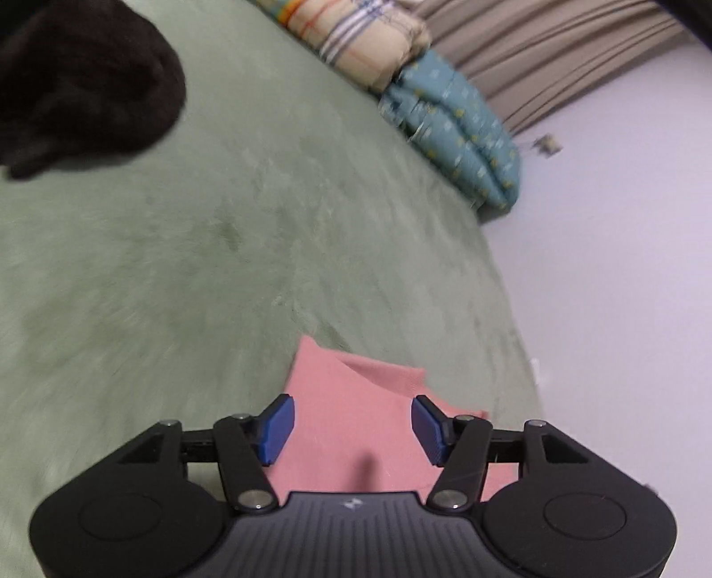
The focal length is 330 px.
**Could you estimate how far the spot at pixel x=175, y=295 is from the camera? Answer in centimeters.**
Maybe 23.1 centimeters.

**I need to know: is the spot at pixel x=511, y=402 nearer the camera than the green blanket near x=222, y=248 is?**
no

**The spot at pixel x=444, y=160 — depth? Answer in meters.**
It's about 1.057 meters away.

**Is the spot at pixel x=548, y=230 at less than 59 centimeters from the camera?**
no

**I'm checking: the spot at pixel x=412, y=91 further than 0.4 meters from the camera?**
yes

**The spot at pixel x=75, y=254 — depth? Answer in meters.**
Roughly 0.174 meters.

